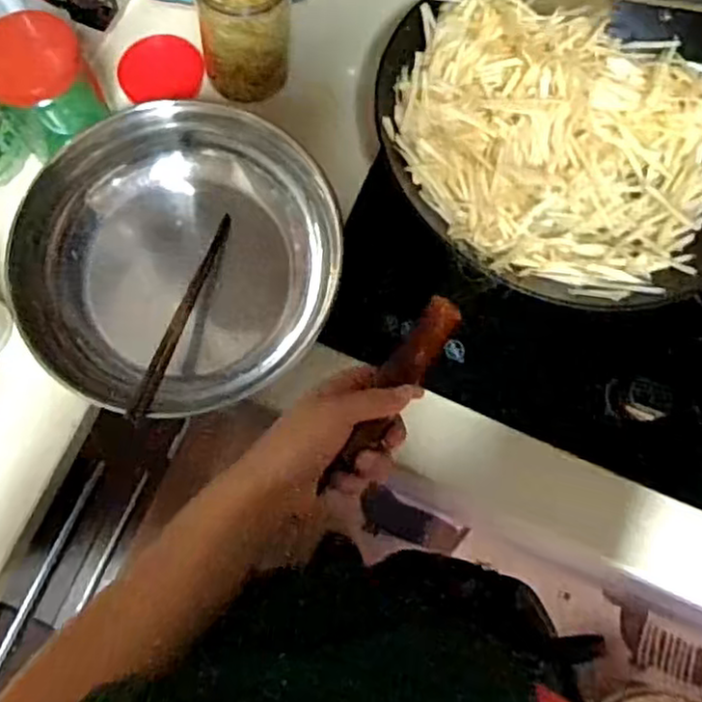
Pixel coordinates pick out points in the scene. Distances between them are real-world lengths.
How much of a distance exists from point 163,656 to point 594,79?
0.58m

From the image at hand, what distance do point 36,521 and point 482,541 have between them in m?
0.95

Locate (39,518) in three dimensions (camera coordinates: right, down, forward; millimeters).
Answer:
(-300, 151, 682)

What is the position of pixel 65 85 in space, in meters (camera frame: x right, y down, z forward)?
(-0.293, -0.272, 0.643)

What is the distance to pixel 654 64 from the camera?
63.8 centimetres

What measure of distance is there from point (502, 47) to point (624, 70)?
11.6 cm

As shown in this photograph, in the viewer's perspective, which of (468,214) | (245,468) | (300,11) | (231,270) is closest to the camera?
(245,468)

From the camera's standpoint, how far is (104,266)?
972mm

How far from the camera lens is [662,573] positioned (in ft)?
3.13

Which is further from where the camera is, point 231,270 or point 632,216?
point 231,270

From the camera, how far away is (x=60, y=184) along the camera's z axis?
634mm

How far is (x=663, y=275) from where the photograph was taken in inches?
24.50

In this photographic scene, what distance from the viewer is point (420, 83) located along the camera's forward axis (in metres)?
0.62

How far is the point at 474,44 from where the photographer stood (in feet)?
2.07

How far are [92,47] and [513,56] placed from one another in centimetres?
46.1

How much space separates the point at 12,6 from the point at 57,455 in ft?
1.40

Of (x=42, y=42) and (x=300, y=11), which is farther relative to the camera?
(x=300, y=11)

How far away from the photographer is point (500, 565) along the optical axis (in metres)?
1.45

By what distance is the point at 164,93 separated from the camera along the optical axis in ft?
2.43

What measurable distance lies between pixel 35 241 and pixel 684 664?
136.9 cm

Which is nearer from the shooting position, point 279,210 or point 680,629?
point 279,210

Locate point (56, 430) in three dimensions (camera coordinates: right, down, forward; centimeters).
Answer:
(-28.0, 6.8, 65.9)

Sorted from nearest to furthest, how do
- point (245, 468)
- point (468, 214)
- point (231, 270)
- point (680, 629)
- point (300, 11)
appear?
point (245, 468)
point (468, 214)
point (231, 270)
point (300, 11)
point (680, 629)
